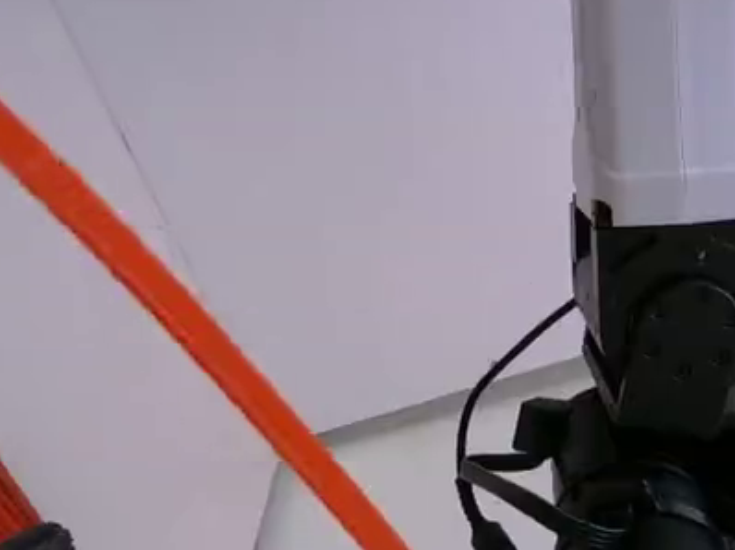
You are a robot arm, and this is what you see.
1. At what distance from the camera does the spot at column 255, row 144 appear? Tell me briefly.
Close to 79.8 cm.
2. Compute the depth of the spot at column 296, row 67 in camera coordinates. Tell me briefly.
Depth: 76.1 cm.
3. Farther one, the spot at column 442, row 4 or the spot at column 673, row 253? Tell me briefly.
The spot at column 442, row 4, it's more distant.
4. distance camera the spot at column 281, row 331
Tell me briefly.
It's 89.3 cm away.
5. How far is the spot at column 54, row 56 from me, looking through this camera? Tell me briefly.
Approximately 71.4 cm.
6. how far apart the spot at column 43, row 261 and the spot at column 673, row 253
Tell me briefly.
They're about 51.8 cm apart.
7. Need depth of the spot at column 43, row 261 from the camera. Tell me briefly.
About 60.2 cm from the camera.
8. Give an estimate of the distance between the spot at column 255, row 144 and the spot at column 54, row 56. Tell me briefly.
The distance is about 20.8 cm.
